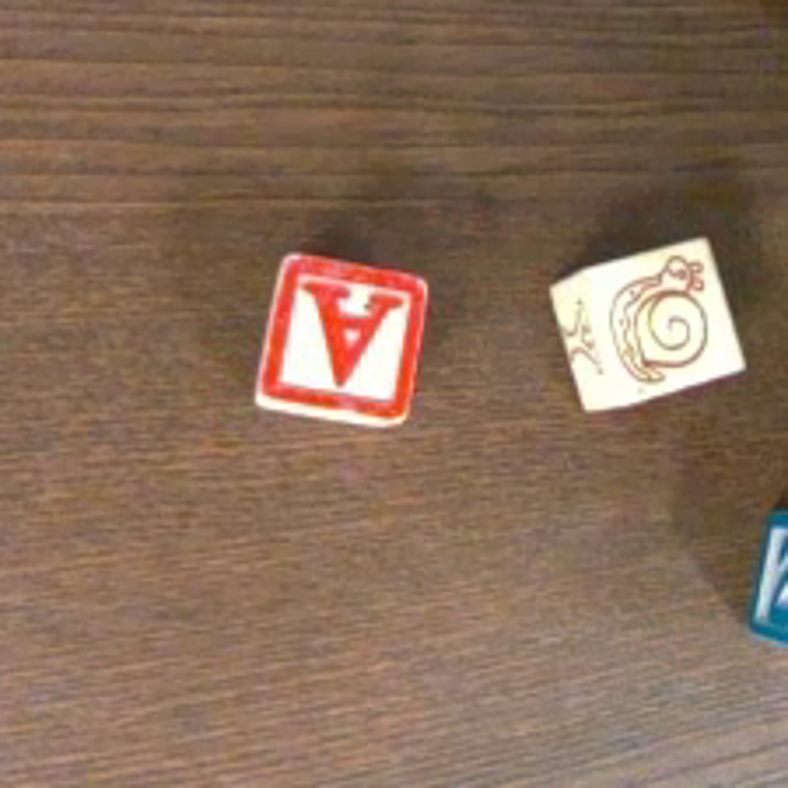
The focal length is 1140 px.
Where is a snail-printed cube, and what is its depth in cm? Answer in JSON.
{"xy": [642, 309], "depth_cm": 24.4}
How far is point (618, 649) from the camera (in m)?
0.263
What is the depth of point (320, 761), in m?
0.243
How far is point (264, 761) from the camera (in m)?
0.240
